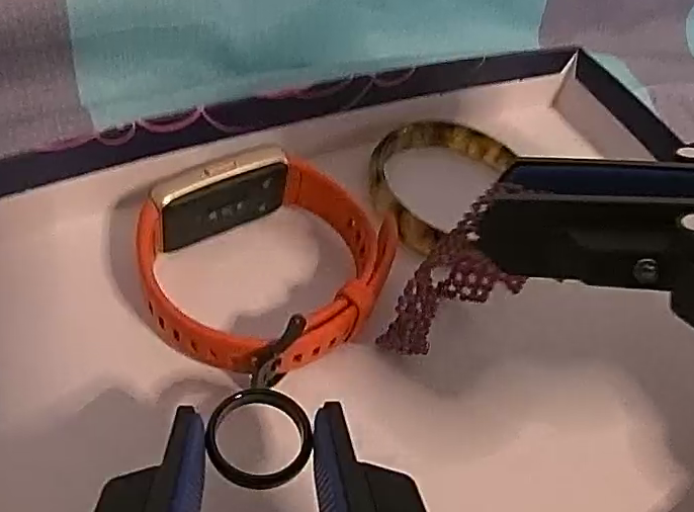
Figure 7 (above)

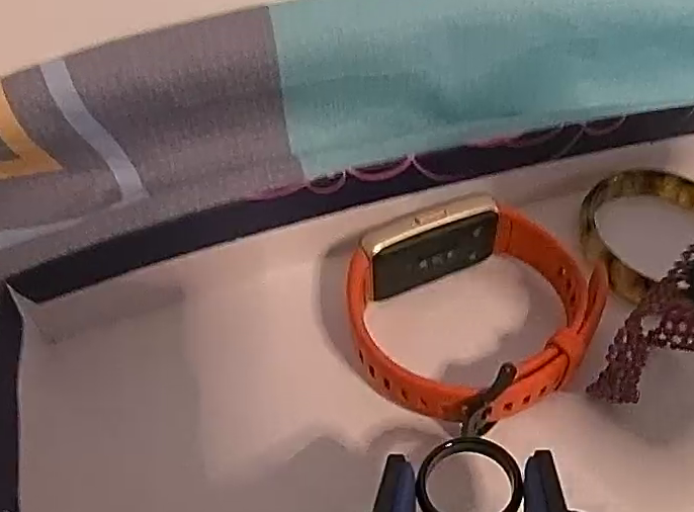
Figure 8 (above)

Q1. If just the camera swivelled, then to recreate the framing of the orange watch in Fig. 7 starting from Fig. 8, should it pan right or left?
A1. right

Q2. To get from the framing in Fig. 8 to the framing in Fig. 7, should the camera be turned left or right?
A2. right

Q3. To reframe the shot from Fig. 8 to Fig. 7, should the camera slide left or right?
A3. right

